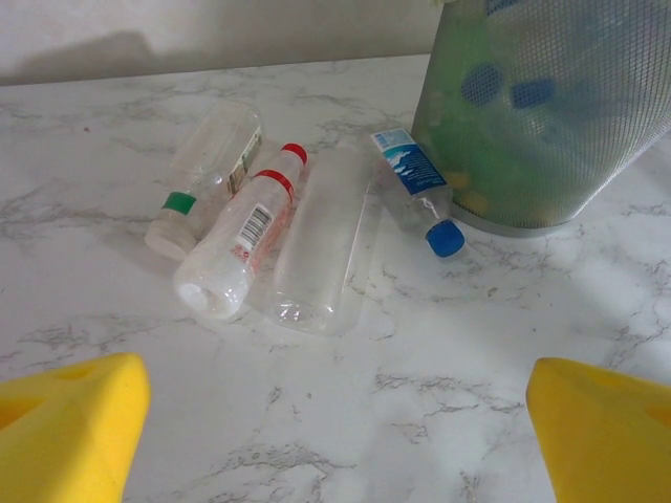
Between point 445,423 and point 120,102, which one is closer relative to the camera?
point 445,423

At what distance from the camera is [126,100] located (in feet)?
1.588

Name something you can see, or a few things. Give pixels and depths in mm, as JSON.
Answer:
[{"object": "pale-green bin", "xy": [545, 105], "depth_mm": 315}]

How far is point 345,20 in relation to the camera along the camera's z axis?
1.853 ft

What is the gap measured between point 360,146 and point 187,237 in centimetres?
23.7

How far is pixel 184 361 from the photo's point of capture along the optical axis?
12.74 inches

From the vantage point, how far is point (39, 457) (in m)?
0.061

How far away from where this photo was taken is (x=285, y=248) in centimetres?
35.4

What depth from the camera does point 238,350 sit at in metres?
0.333

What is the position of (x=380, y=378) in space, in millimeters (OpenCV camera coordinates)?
(38, 105, 335)

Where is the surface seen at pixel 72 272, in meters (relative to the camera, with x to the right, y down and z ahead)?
(-0.227, 0.020, 0.353)

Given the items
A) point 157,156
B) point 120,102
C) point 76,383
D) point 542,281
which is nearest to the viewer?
point 76,383

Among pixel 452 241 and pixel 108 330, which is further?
pixel 452 241

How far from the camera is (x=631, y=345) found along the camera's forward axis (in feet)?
1.252

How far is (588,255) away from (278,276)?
1.098 ft

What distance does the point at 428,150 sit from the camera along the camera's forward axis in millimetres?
432

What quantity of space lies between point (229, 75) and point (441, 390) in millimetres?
455

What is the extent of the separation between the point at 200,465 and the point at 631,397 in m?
0.286
